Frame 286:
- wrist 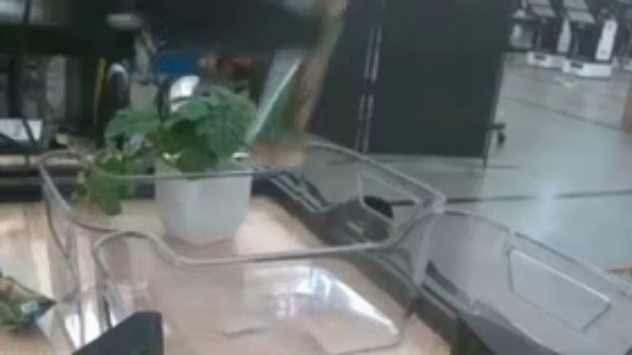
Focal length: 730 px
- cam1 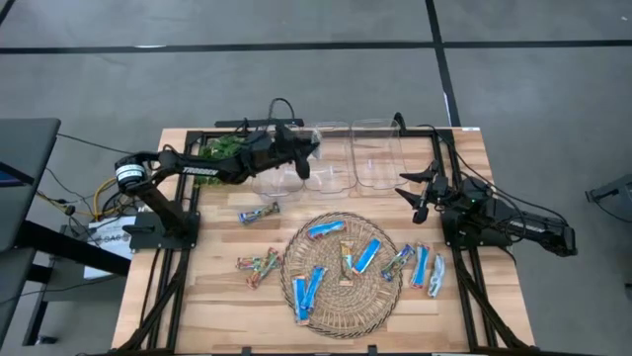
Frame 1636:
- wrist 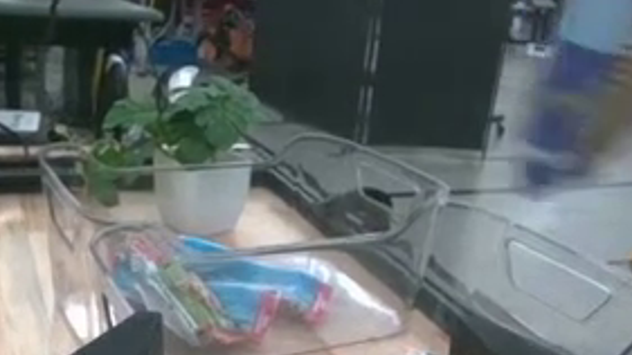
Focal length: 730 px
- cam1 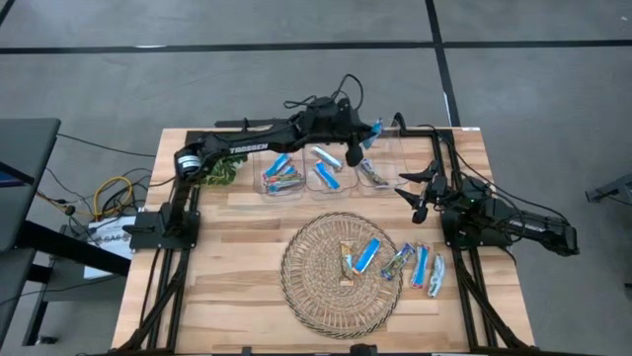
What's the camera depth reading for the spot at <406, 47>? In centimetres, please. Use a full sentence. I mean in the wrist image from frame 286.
The picture puts the spot at <406, 47> at a depth of 385.3 cm.
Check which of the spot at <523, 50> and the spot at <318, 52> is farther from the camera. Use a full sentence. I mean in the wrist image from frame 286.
Of the spot at <523, 50> and the spot at <318, 52>, the one sitting further away is the spot at <523, 50>.
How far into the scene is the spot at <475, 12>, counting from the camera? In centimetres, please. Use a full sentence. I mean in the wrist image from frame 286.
Looking through the camera, the spot at <475, 12> is about 385.2 cm away.
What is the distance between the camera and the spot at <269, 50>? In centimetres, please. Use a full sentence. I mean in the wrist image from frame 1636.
The picture puts the spot at <269, 50> at a depth of 447.3 cm.
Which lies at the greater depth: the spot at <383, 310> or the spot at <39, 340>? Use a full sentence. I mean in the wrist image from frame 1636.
Comparing the spot at <383, 310> with the spot at <39, 340>, the object at greater depth is the spot at <383, 310>.
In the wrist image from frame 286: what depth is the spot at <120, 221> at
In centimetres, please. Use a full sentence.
The picture puts the spot at <120, 221> at a depth of 67.0 cm.
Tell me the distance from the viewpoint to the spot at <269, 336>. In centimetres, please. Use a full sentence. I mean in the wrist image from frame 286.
The picture puts the spot at <269, 336> at a depth of 50.7 cm.
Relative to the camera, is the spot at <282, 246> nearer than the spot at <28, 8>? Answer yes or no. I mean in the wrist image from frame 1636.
yes
